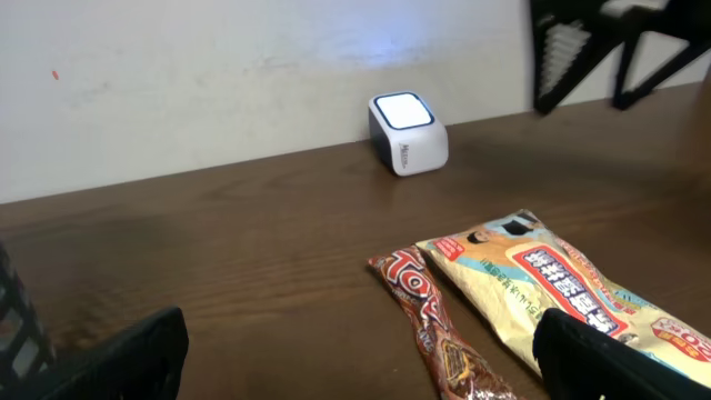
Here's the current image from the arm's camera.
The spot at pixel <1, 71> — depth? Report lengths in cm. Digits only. 45.1
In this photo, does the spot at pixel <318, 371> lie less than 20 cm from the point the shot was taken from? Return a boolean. False
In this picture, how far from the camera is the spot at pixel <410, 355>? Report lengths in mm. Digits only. 275
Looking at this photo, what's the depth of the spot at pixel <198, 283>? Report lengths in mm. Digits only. 357
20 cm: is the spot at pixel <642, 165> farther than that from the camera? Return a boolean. True
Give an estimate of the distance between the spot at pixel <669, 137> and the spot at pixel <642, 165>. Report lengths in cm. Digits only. 13.4
